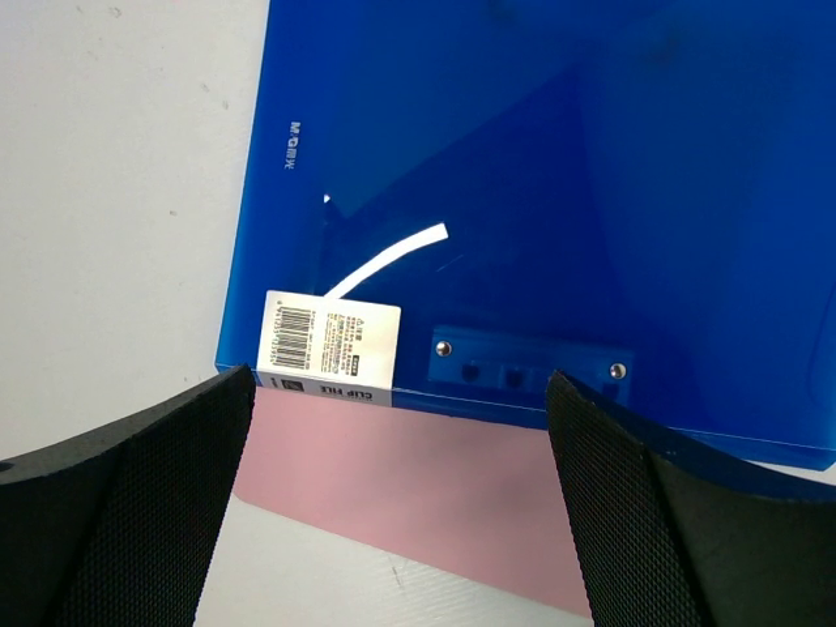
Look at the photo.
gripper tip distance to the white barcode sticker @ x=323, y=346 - 117 mm.
